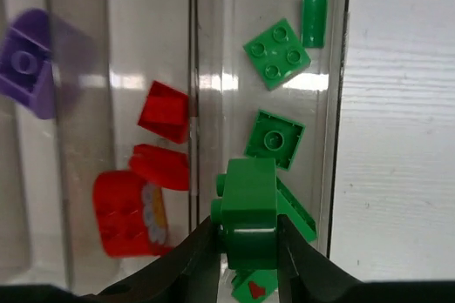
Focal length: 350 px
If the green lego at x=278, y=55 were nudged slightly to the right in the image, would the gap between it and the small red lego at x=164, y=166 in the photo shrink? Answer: no
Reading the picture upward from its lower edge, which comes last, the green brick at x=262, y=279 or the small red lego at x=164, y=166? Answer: the small red lego
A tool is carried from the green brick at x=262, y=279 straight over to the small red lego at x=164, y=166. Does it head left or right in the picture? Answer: left
